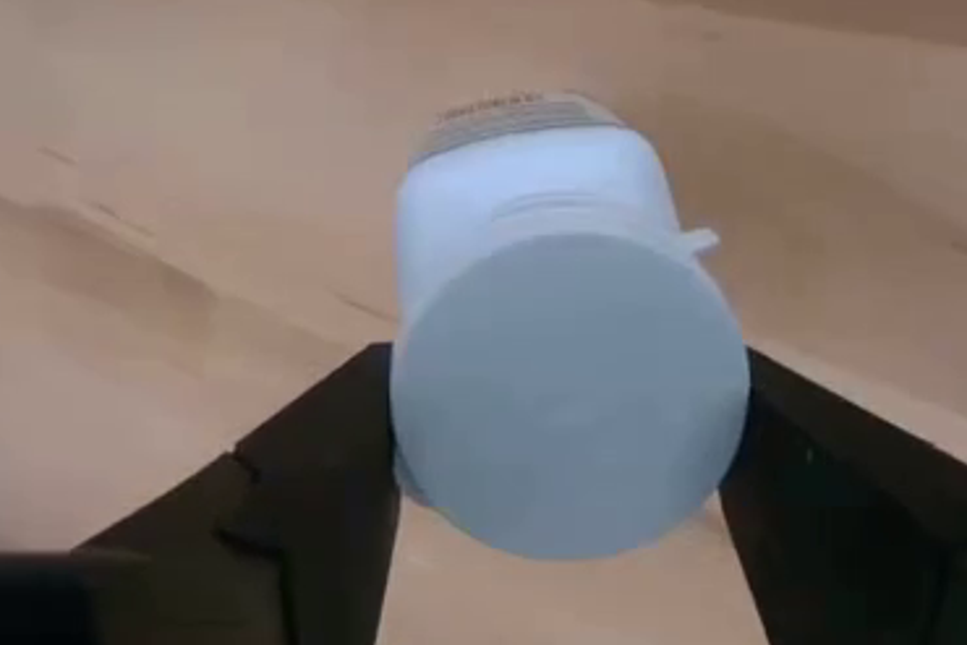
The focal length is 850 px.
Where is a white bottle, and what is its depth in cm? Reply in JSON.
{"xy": [571, 356], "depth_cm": 9.1}
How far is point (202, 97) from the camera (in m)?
0.245
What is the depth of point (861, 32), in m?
0.184
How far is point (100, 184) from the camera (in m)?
0.263
